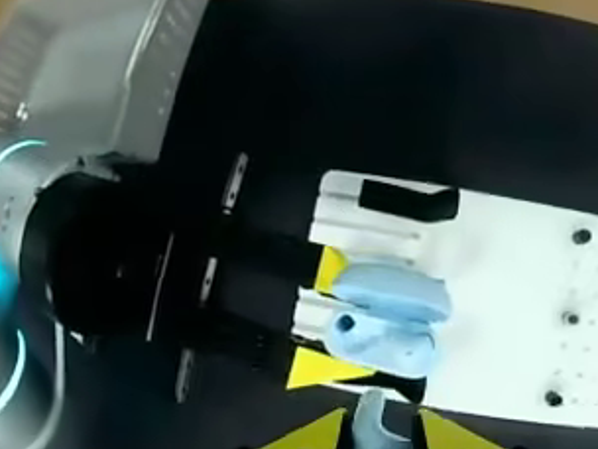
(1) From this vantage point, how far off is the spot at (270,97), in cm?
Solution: ~35.3 cm
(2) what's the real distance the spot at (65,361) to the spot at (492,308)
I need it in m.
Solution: ~0.417 m
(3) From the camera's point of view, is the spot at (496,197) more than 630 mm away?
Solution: No
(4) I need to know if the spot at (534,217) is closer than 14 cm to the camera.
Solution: No
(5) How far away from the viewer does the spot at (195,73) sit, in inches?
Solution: ~15.2 in
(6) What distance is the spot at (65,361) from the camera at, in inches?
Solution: ~15.0 in
